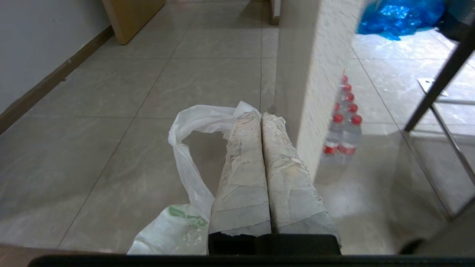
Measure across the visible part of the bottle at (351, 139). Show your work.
Physical size ≈ 6.1 cm
Opposite edges: (341, 138), (358, 141)
Size in the image = √((358 - 341)² + (141 - 138)²) = 17 px
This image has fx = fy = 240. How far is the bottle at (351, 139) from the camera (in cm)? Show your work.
Depth = focal length · physical size / size in the image = 240 · 6.1 / 17 = 86.1 cm
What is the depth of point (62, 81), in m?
1.455
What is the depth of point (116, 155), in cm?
99.5
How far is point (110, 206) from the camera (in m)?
0.829
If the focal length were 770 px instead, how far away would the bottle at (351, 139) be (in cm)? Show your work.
Depth = focal length · physical size / size in the image = 770 · 6.1 / 17 = 276.3 cm
